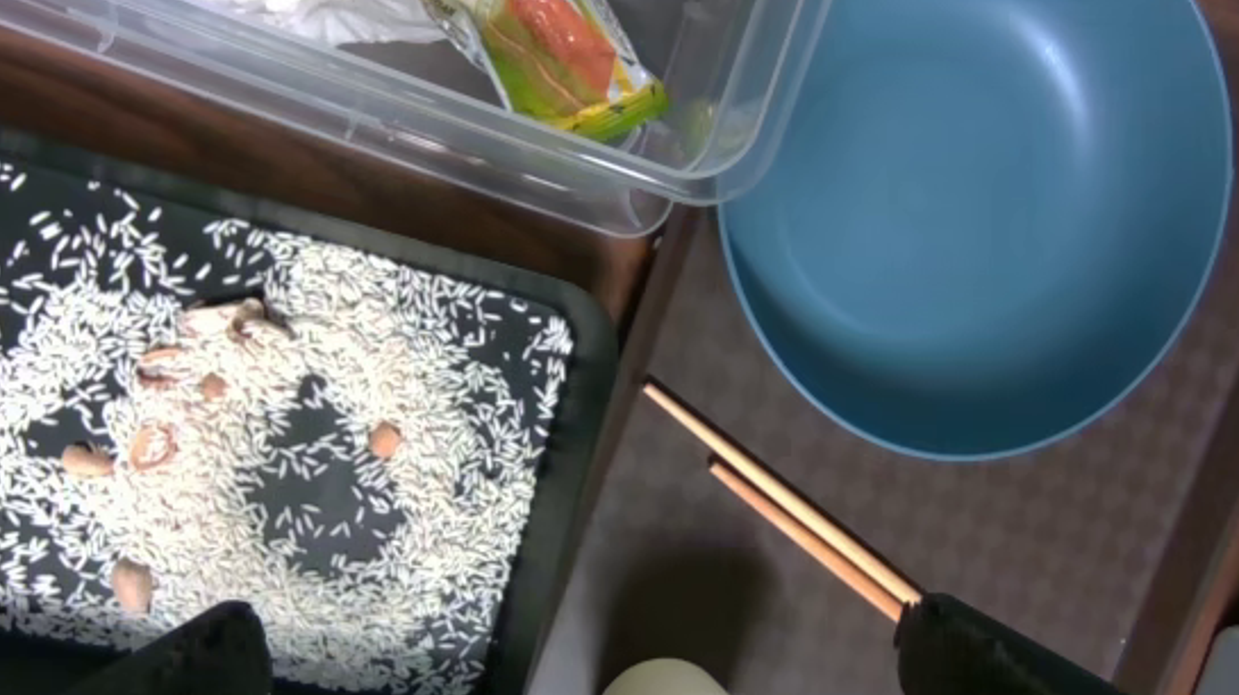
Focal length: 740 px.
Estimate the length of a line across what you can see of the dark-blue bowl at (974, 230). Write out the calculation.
Actual size ≈ 18.8 cm
Edges: (721, 212), (1224, 212)
Size in the image = 1224 − 721 = 503 px
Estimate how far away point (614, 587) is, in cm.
30.6
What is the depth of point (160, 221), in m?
0.259
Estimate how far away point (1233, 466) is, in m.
0.350
